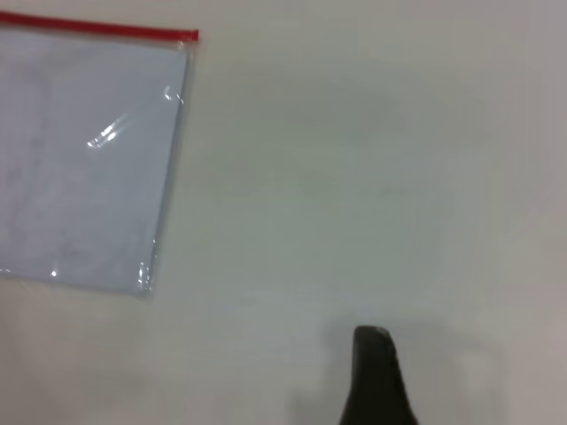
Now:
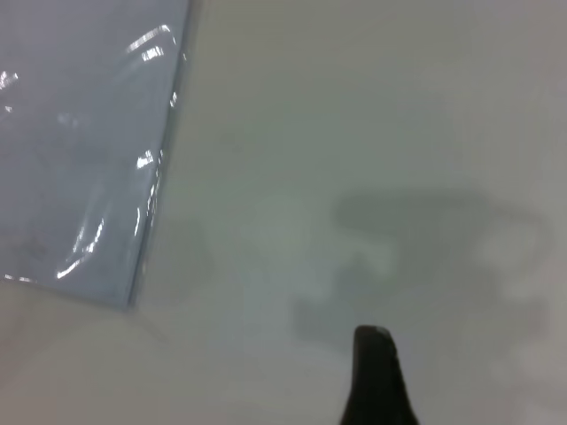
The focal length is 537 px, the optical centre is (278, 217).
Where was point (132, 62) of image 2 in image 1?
[144, 106]
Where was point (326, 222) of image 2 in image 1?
[301, 215]
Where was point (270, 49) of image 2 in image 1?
[249, 90]
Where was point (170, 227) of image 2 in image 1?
[177, 227]
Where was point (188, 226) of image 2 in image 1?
[191, 225]
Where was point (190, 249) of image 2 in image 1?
[194, 243]
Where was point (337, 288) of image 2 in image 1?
[313, 265]
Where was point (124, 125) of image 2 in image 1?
[139, 152]
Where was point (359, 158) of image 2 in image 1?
[322, 165]
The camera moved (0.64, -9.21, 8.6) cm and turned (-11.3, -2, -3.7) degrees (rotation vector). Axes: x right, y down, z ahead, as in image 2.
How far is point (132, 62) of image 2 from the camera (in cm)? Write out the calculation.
In image 1: (144, 106)
Lens distortion: small
Corrected for the turn = (144, 106) rotated by (11.3, 2, 3.7) degrees = (167, -18)
Parallax in y = -18 - 62 = -80 px
Pixels from centre = -18 - 217 = -235 px
Depth = (focal length × move down - pixels from centre × move ahead) / parallax = (537 × (-9.21) - (-235) × 8.6) / (-80) = (-4945.77 - (-2021)) / (-80) = -2924.77 / (-80) = 36.6 cm
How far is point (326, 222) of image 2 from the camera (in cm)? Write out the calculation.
In image 1: (301, 215)
Lens distortion: small
Corrected for the turn = (301, 215) rotated by (11.3, 2, 3.7) degrees = (324, 110)
Parallax in y = 110 - 222 = -112 px
Pixels from centre = 110 - 217 = -107 px
Depth = (focal length × move down - pixels from centre × move ahead) / parallax = (537 × (-9.21) - (-107) × 8.6) / (-112) = (-4945.77 - (-920.2)) / (-112) = -4025.57 / (-112) = 35.9 cm
